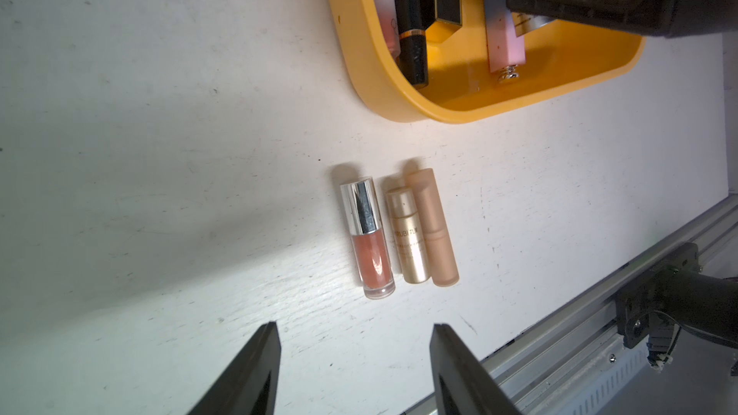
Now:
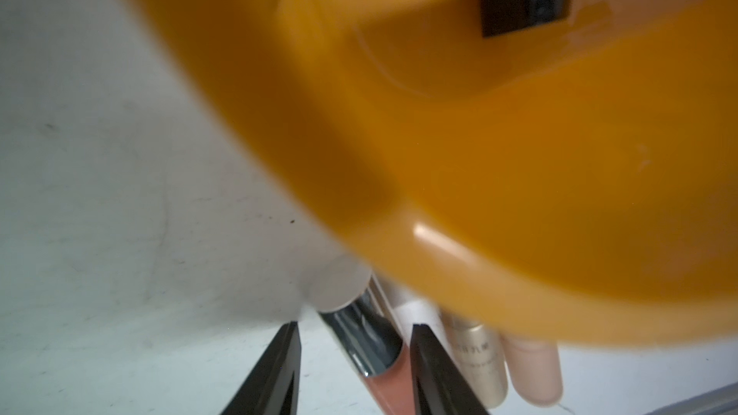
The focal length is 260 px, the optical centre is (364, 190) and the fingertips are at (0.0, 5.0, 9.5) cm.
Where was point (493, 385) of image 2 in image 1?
[419, 263]
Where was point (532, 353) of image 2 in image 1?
[437, 240]
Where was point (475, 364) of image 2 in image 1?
[408, 244]
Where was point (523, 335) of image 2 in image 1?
[432, 227]
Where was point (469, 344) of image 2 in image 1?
[404, 229]
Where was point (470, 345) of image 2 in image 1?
[405, 229]
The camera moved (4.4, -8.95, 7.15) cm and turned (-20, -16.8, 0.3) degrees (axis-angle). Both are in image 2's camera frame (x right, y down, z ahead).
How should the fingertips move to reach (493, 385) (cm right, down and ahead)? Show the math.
In image 1: (419, 263)
Lens distortion: small
Without the rotation = (419, 263) rotated by (20, 16.8, -0.3) degrees = (504, 172)
Parallax in y = 172 − 385 = -213 px
Pixels from centre = 172 − 190 = -18 px
Depth = (focal length × move down − pixels from centre × move ahead) / parallax = (260 × (-8.95) − (-18) × 7.15) / (-213) = (-2327 − (-128.7)) / (-213) = -2198.3 / (-213) = 10.3 cm
Right of the camera ≈ 5.1 cm
Down from the camera ≈ 7.3 cm
From the fingertips = (right, down, depth) − fingertips = (5.1, 7.3, 10.3) − (0.0, 5.0, 9.5) = (5.1, 2.3, 0.8) cm
Between the fingers? no
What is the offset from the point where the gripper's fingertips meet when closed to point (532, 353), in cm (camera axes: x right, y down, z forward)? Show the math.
In image 1: (437, 240)
Lens distortion: small
Without the rotation = (437, 240) rotated by (20, 16.8, -0.3) degrees = (529, 147)
Parallax in y = 147 − 353 = -206 px
Pixels from centre = 147 − 190 = -43 px
Depth = (focal length × move down − pixels from centre × move ahead) / parallax = (260 × (-8.95) − (-43) × 7.15) / (-206) = (-2327 − (-307.45)) / (-206) = -2019.55 / (-206) = 9.8 cm
Right of the camera ≈ 6.4 cm
Down from the camera ≈ 5.8 cm
From the fingertips = (right, down, depth) − fingertips = (6.4, 5.8, 9.8) − (0.0, 5.0, 9.5) = (6.4, 0.8, 0.3) cm
Between the fingers? no
